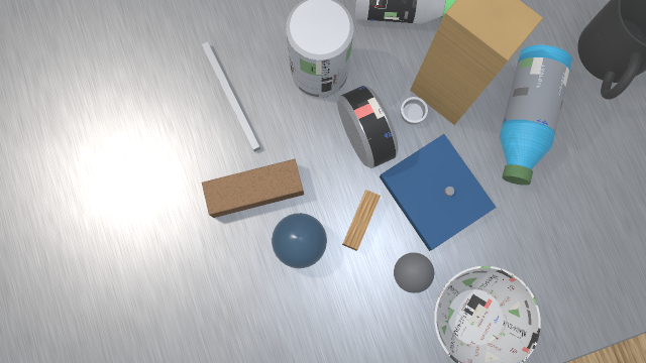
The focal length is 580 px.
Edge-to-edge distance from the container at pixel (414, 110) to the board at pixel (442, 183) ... 26 millimetres
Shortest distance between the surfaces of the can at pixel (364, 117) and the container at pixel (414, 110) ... 30 millimetres
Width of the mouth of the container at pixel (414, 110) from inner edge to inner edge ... 25 millimetres
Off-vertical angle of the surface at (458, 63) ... 0 degrees
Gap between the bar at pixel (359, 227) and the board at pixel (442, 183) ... 14 millimetres
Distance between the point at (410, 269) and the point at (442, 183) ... 107 millimetres
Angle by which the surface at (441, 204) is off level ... 0 degrees
